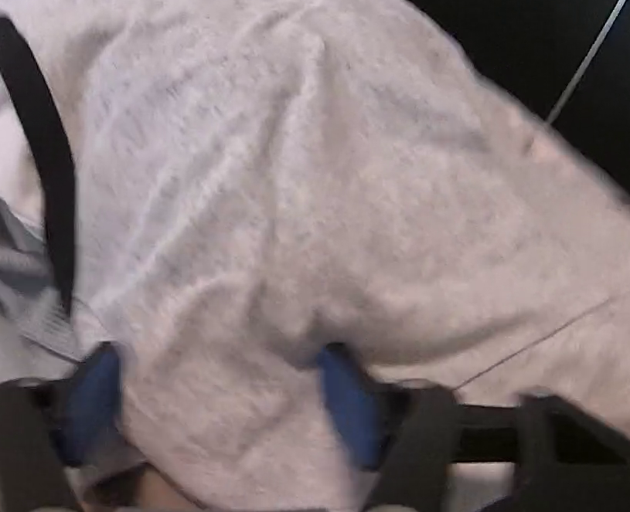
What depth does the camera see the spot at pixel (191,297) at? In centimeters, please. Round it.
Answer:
15cm.
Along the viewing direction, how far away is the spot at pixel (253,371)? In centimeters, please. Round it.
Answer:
15cm.
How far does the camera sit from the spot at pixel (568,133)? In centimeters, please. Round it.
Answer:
139cm.
